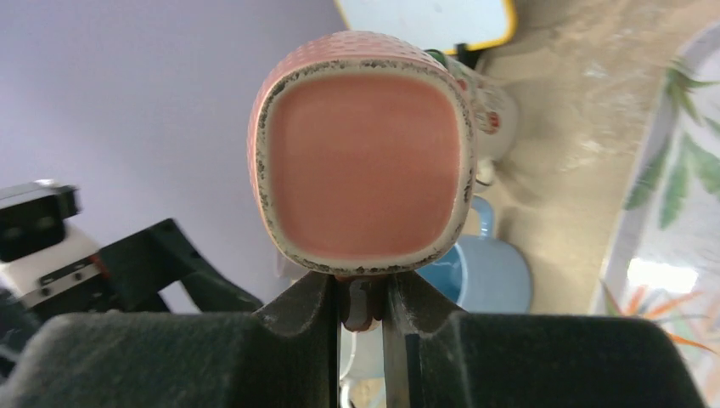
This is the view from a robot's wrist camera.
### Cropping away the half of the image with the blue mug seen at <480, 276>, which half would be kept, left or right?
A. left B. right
A

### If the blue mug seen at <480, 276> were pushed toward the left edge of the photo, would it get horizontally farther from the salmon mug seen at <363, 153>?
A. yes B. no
B

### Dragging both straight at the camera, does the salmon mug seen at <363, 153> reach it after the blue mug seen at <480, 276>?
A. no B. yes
A

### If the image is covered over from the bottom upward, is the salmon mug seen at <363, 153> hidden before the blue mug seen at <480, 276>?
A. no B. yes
A

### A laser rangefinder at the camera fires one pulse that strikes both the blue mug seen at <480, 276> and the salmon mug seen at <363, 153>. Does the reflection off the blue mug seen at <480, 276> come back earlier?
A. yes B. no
B

